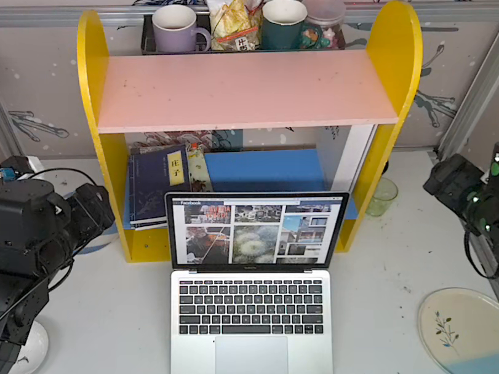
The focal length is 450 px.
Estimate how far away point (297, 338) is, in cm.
84.1
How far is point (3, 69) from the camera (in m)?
1.068
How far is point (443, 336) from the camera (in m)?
0.898
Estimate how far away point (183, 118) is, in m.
0.725
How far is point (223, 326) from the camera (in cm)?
84.2
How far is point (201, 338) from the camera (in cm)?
85.1
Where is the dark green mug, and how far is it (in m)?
(282, 23), 0.809 m
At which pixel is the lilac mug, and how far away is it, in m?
(175, 30), 0.824 m
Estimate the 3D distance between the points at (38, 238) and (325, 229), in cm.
48.8
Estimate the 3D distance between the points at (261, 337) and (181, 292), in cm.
17.2
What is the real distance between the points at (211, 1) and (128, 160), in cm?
37.8
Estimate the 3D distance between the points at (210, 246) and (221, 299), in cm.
11.8
